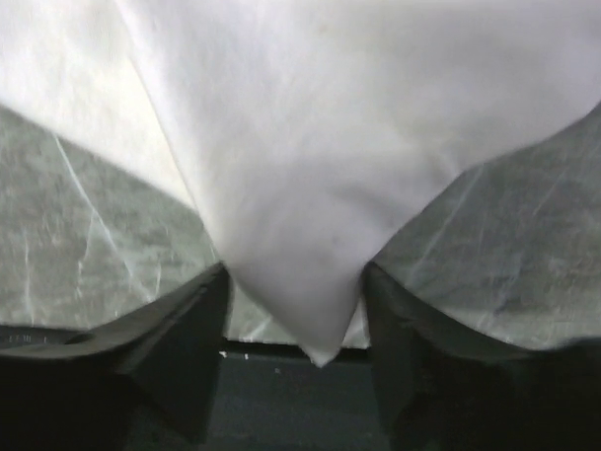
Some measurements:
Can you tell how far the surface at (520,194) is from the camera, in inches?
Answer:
4.9 in.
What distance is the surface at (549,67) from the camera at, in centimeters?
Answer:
Roughly 10.4 cm.
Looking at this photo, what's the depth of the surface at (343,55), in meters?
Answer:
The surface at (343,55) sits about 0.110 m away.
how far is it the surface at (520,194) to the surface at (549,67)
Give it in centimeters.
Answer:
My estimate is 3.9 cm.
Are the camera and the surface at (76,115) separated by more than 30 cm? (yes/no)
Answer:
No.
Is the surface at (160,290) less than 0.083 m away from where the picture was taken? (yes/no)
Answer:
No.
